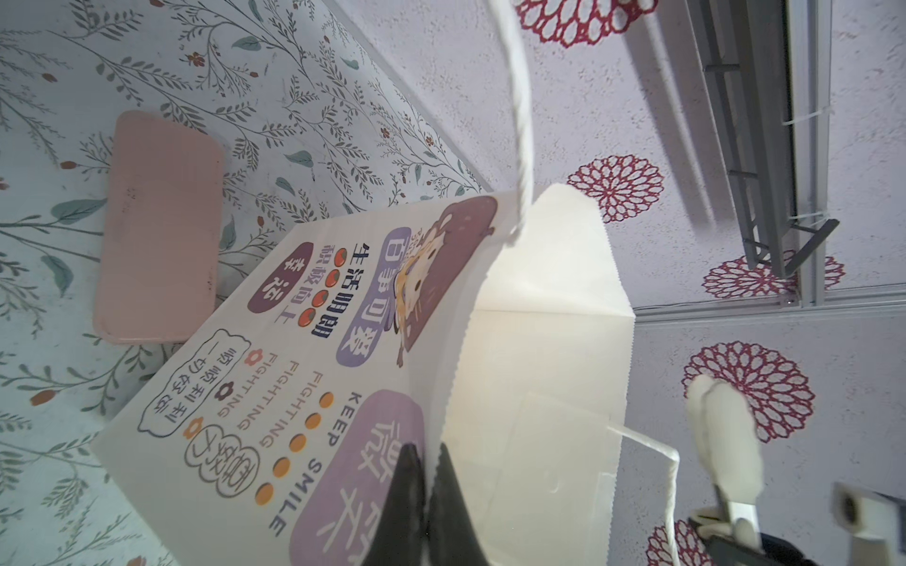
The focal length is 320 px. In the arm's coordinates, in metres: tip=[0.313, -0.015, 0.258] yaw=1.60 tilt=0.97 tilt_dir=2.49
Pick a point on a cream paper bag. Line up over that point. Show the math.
Cream paper bag: pixel (250, 451)
Spot straight below the gripper: (350, 439)
Offset right in the image ≈ -0.020 m
Offset up in the image ≈ -0.010 m
Image right, in the arm's axes = (cos(yaw), sin(yaw)) = (cos(1.60), sin(1.60)) = (-0.029, 1.000)
Image up, in the arm's axes = (-sin(yaw), cos(yaw)) = (-1.000, -0.029)
Move = offset right × image right + offset up × image up = -0.020 × (-0.029, 1.000) + (-0.010) × (-1.000, -0.029) = (0.011, -0.020) m
Goal = tip + move = (0.313, -0.015) + (0.011, -0.020) = (0.324, -0.035) m
Length of the move = √(0.011² + (-0.020)²) = 0.023 m
Lined up to begin with (within 0.02 m)? 0.023 ≥ 0.02, so no
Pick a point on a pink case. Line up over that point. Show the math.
Pink case: pixel (165, 201)
Spot straight below the gripper: (350, 439)
Offset right in the image ≈ -0.063 m
Offset up in the image ≈ 0.140 m
Image right, in the arm's axes = (cos(yaw), sin(yaw)) = (cos(1.60), sin(1.60)) = (-0.029, 1.000)
Image up, in the arm's axes = (-sin(yaw), cos(yaw)) = (-1.000, -0.029)
Move = offset right × image right + offset up × image up = -0.063 × (-0.029, 1.000) + 0.140 × (-1.000, -0.029) = (-0.138, -0.067) m
Goal = tip + move = (0.313, -0.015) + (-0.138, -0.067) = (0.175, -0.082) m
Length of the move = √((-0.138)² + (-0.067)²) = 0.153 m
Lined up to begin with (within 0.02 m)? 0.153 ≥ 0.02, so no
